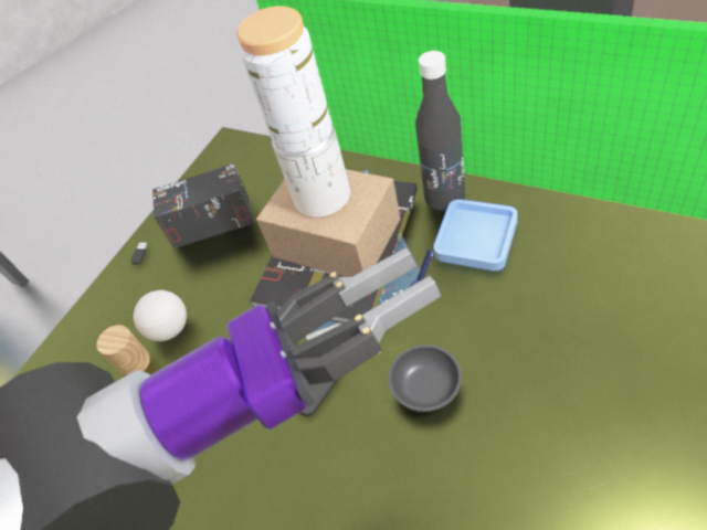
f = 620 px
Checking: how far is the cylinder @ (123, 350) from my camera right now in cm?
77.3
The bowl @ (424, 378) or the point at (206, 183), which one's closer?
bowl @ (424, 378)
Given the bottle @ (439, 136) and the point at (118, 144), return the one closer to the camera.
bottle @ (439, 136)
What is the distance between the bowl @ (424, 378) and the point at (357, 241), measured point to point in cm?
18.1
How far is the box @ (337, 232) from where the picture was taken in cm?
76.1
Give the depth of the point at (410, 214) relative to the camera. Report lengths in cm.
90.2
In this picture, how far from the camera is the point at (340, 274) in cm?
81.6
How far away from the viewer does the point at (578, 189) sit in cm?
113.9
